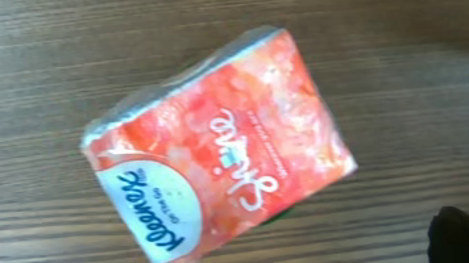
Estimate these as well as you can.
<question>How much more forward travel do the fingers need to be level with the red packet @ <215, 147>? Answer in a sentence.</question>
<answer>It's 3.5 cm.</answer>
